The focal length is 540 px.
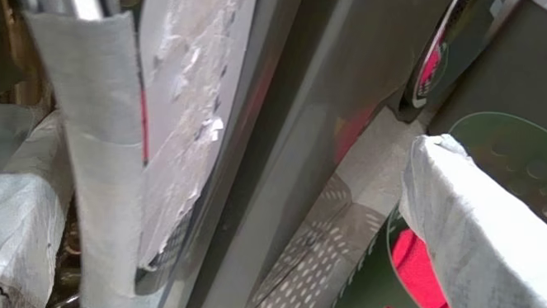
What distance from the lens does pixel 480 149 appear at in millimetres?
589

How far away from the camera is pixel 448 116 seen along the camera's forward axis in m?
0.89

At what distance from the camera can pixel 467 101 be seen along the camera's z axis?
0.84 metres

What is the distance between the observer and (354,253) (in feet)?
2.56

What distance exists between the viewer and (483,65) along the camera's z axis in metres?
0.82

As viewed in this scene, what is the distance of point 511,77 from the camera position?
784mm

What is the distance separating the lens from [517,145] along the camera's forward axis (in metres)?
0.57

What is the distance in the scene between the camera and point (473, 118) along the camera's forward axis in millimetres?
568
